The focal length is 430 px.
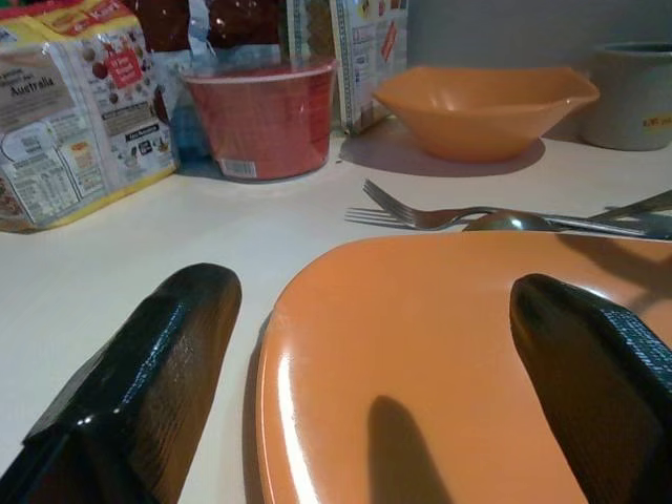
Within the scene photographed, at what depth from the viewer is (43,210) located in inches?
11.33

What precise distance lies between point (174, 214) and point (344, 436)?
230mm

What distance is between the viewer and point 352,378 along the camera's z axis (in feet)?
0.50

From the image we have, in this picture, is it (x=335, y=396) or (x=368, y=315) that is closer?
(x=335, y=396)

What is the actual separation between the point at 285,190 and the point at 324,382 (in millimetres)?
215

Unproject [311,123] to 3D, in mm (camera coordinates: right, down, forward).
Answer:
(-24, -103, 345)

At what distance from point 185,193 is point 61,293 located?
0.445ft

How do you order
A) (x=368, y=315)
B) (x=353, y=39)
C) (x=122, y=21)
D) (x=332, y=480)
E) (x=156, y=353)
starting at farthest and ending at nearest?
(x=353, y=39) > (x=122, y=21) > (x=368, y=315) > (x=332, y=480) > (x=156, y=353)

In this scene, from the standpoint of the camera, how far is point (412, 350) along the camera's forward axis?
167 millimetres

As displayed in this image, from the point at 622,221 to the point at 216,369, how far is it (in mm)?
271

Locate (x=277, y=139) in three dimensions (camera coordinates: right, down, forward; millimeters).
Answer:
(-50, -88, 334)

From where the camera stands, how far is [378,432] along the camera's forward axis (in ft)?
0.45

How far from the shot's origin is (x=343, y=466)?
12.4 centimetres

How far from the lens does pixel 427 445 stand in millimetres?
133

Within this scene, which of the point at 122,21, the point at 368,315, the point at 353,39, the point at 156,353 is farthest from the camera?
the point at 353,39

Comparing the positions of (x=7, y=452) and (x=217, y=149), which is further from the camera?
(x=217, y=149)

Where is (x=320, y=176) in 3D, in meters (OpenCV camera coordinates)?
(-0.017, -0.063, 0.361)

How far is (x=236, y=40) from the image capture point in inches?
15.43

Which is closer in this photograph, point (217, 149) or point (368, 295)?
point (368, 295)

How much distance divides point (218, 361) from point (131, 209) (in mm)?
271

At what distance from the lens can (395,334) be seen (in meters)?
0.17

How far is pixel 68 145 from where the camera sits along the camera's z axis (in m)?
0.29

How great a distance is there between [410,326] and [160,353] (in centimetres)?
12.7
